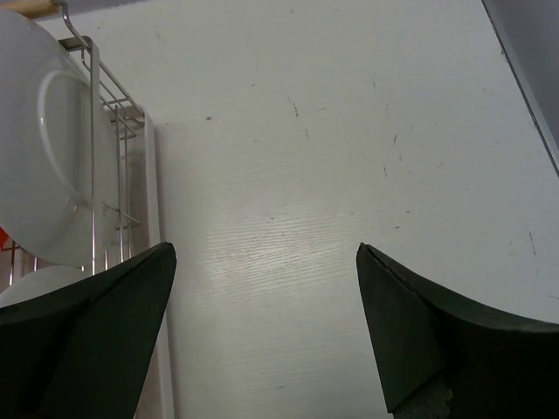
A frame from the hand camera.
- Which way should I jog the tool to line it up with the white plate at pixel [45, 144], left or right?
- Left.
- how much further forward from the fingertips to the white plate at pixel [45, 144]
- 9.9 cm.
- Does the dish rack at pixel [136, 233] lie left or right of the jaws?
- Left.
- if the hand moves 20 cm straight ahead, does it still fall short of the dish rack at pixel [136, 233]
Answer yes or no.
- No.
